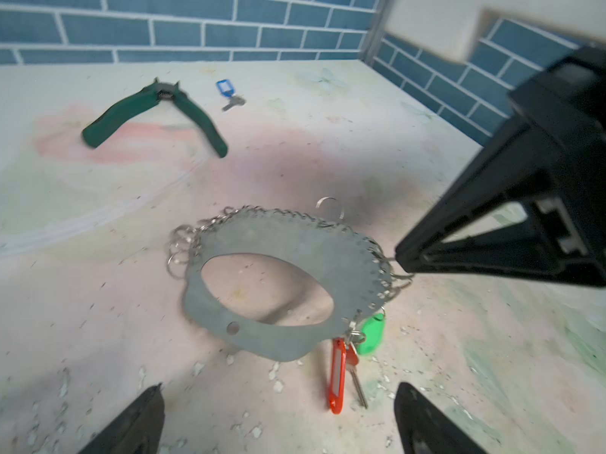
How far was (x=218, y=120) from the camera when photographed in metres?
0.375

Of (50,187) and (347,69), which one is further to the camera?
(347,69)

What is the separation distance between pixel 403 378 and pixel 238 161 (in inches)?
11.16

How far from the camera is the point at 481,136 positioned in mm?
654

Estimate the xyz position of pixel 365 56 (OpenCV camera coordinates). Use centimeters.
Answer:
(16.8, -44.3, 78.0)

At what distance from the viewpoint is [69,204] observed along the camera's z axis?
0.219m

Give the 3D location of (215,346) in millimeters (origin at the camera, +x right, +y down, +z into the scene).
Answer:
(-68, 86, 184)

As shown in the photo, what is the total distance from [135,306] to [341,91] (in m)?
0.543

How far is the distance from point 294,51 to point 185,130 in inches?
16.45

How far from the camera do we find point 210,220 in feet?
0.842

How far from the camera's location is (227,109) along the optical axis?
40.0 cm

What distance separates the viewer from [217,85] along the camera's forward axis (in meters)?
0.437

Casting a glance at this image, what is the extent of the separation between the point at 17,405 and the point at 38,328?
45 millimetres

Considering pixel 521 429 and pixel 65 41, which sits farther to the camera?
pixel 65 41

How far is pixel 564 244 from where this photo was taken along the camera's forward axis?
0.115 meters

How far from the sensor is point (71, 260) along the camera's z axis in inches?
7.45

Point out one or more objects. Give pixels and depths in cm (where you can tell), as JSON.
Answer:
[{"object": "green pliers", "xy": [128, 108], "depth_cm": 31.3}, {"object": "red-tagged key", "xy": [336, 377], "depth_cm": 18.4}, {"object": "green-tagged key", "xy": [371, 334]}, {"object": "keys", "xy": [228, 92], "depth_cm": 42.6}]
